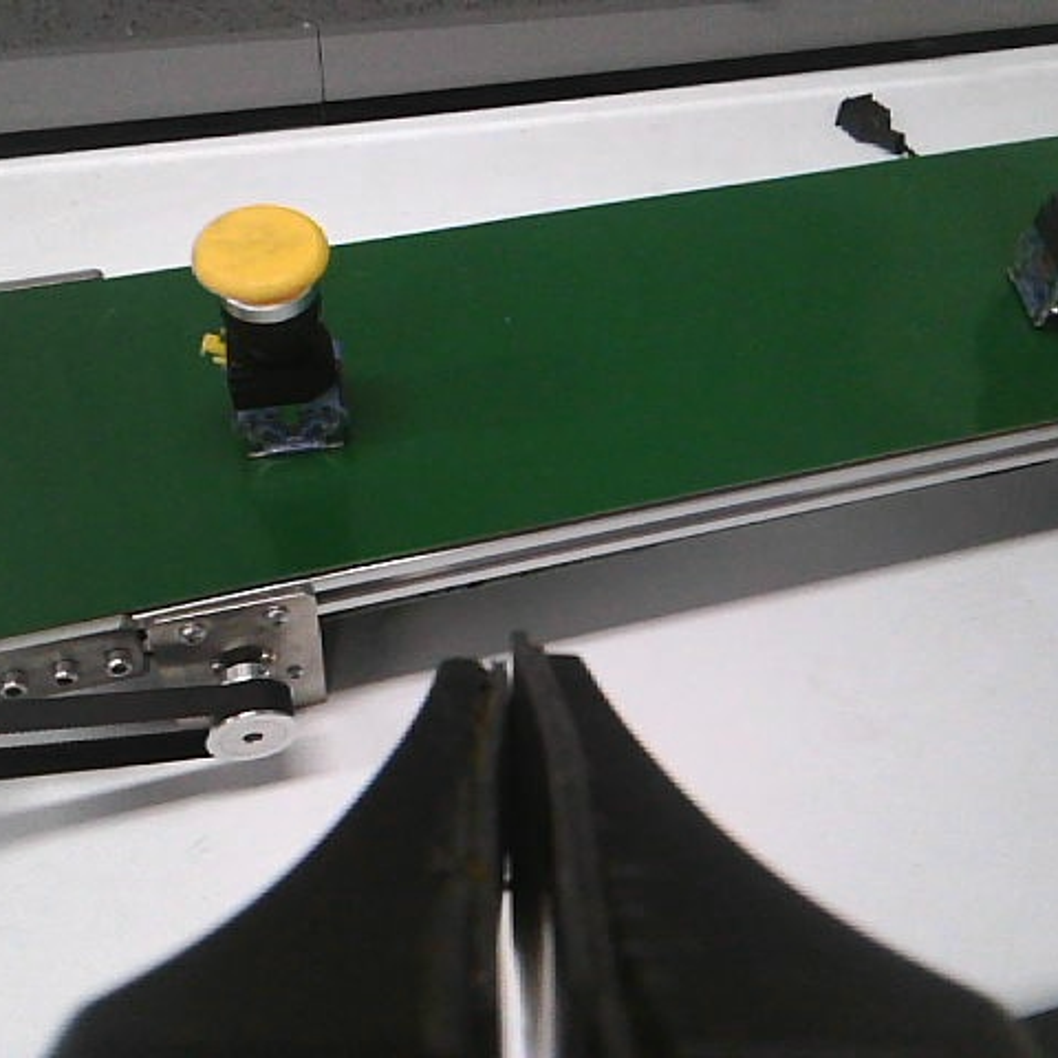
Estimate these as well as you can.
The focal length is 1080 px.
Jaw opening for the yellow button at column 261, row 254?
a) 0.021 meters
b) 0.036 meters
b

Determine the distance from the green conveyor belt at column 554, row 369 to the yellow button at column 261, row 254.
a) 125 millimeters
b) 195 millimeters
a

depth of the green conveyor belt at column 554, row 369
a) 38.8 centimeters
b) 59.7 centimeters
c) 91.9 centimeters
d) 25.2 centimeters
a

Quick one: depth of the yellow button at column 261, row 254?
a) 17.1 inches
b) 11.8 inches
b

